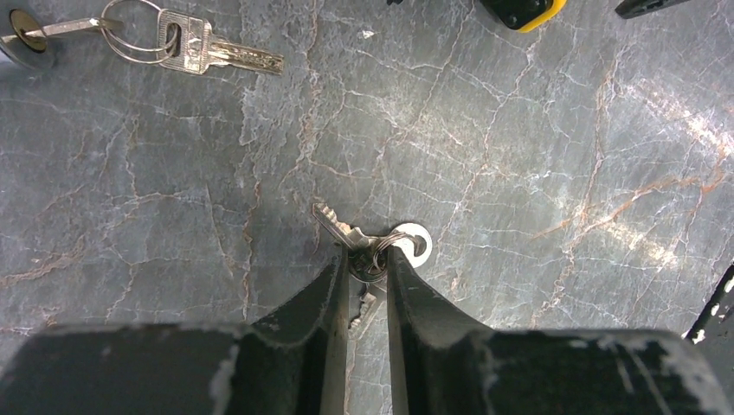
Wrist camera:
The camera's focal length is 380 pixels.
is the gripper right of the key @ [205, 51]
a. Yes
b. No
a
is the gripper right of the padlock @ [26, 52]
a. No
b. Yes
b
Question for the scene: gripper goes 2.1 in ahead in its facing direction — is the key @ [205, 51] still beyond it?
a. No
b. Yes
a
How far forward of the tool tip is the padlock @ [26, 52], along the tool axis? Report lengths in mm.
20 mm
